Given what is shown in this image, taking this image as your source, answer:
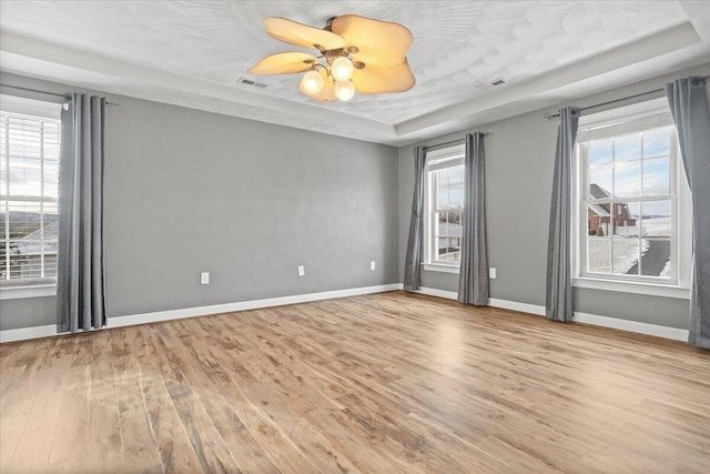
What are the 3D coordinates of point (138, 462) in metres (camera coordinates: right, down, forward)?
(-0.94, 0.97, 1.61)

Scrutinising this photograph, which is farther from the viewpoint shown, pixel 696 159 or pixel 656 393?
pixel 696 159

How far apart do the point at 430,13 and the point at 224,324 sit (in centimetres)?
350

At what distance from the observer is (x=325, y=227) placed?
5.52 meters

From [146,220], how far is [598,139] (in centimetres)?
498

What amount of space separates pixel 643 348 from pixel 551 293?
1.09 m

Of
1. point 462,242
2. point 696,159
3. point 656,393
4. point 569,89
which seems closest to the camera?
point 656,393

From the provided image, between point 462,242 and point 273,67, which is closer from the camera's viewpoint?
point 273,67

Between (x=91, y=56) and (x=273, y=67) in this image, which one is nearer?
(x=273, y=67)

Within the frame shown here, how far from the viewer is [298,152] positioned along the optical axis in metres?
5.23

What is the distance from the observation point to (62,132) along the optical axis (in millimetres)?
3559

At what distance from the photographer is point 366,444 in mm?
1742

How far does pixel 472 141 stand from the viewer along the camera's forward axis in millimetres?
5055

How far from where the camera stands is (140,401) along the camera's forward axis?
2.20 metres

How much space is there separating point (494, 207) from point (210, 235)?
143 inches

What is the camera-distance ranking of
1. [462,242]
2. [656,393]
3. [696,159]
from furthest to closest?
[462,242] → [696,159] → [656,393]

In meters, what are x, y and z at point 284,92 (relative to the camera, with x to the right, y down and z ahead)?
(-0.81, -1.66, 4.29)

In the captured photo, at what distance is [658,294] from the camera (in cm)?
351

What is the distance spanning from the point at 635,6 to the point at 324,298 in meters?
4.51

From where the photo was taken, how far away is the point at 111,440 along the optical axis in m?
1.78

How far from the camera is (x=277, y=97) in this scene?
4.45 metres

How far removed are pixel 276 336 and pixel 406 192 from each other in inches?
142

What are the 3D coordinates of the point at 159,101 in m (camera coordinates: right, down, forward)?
(-2.17, -1.50, 4.13)
